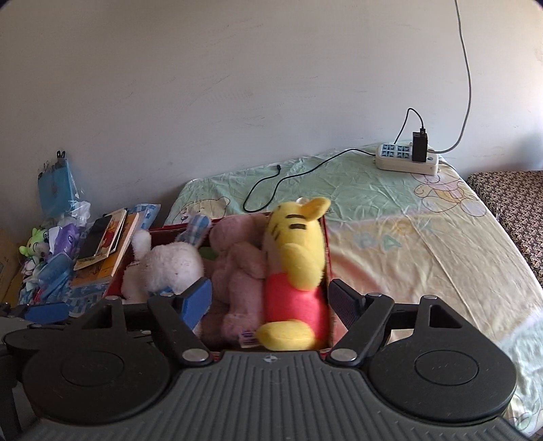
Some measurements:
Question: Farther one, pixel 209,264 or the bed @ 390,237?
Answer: The more distant is the bed @ 390,237.

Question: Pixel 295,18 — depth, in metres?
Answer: Estimated at 0.470 m.

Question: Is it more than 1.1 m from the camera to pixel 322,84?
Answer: No.

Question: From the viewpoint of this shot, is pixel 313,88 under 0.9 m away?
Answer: Yes.

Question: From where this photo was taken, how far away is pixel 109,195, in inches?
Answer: 31.1 in or so.

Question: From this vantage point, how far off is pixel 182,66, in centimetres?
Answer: Approximately 54.3 cm.

